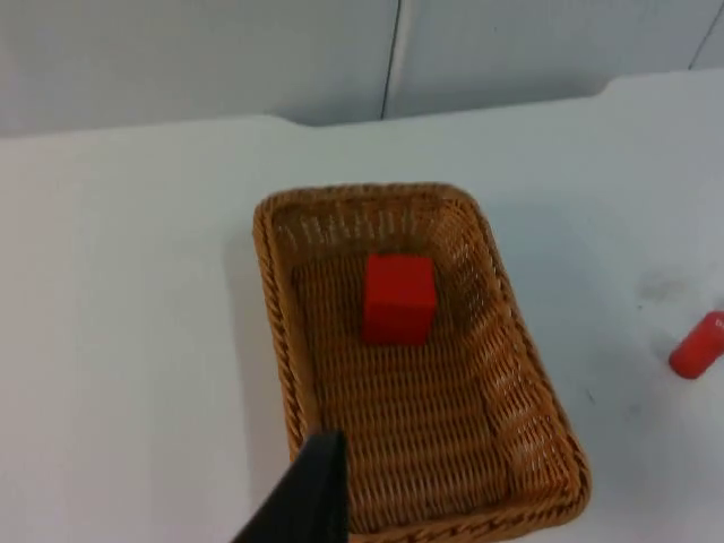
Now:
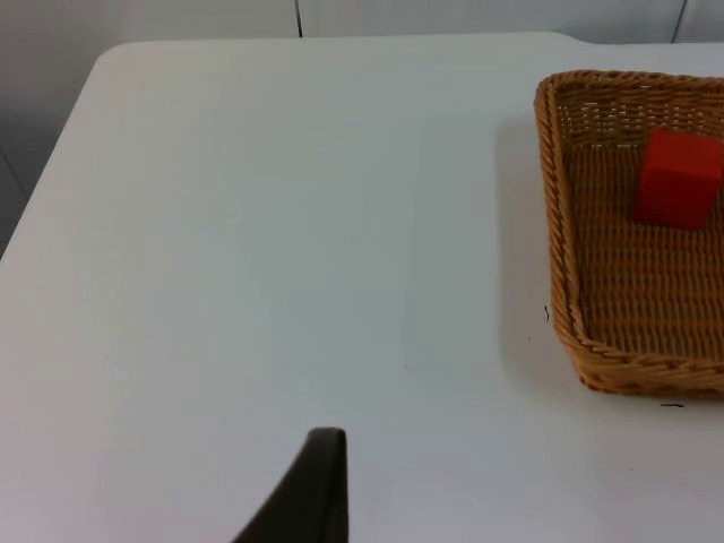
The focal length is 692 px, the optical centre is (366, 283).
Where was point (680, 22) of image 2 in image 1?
[388, 97]
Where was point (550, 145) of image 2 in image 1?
[273, 287]
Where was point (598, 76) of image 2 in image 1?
[313, 193]
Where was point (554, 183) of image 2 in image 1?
[282, 337]
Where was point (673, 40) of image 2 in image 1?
[384, 112]
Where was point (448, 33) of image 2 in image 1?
[157, 123]
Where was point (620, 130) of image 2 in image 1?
[342, 240]
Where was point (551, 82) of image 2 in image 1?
[267, 208]
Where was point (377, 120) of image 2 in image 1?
[85, 246]
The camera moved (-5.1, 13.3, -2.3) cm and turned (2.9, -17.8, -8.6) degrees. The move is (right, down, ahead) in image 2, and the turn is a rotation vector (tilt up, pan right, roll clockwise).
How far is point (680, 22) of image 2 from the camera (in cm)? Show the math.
Same point in image 1: (388, 97)
Lens distortion: small
With the camera's turn undone = (388, 97) rotated by (-2.9, 17.8, 8.6) degrees = (638, 146)
Parallax in y = 146 − 22 = 124 px
Pixels from centre = 146 − 283 = -137 px
Depth = (focal length × move down − pixels from centre × move ahead) / parallax = (692 × 13.3 − (-137) × (-2.3)) / 124 = (9203.6 − 315.1) / 124 = 8888.5 / 124 = 71.7 cm
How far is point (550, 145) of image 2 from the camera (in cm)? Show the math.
Same point in image 1: (273, 287)
Lens distortion: small
With the camera's turn undone = (273, 287) rotated by (-2.9, 17.8, 8.6) degrees = (487, 325)
Parallax in y = 325 − 145 = 180 px
Pixels from centre = 325 − 283 = 42 px
Depth = (focal length × move down − pixels from centre × move ahead) / parallax = (692 × 13.3 − 42 × (-2.3)) / 180 = (9203.6 − (-96.6)) / 180 = 9300.2 / 180 = 51.7 cm
